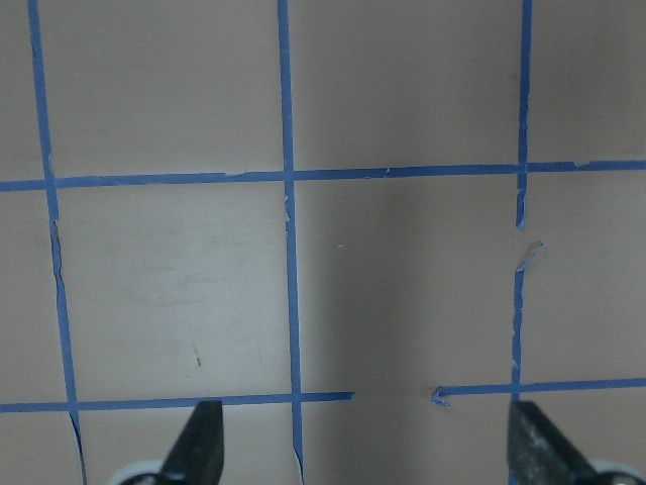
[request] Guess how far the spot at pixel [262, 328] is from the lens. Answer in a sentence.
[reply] It's roughly 49.8 centimeters from the lens.
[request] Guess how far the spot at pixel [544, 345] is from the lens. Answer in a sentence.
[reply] It's roughly 50.9 centimeters from the lens.
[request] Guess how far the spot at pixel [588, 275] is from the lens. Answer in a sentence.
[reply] It's roughly 50.0 centimeters from the lens.
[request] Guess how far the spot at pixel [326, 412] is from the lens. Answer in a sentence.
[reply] It's roughly 51.3 centimeters from the lens.
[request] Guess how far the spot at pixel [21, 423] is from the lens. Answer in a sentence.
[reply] It's roughly 50.4 centimeters from the lens.
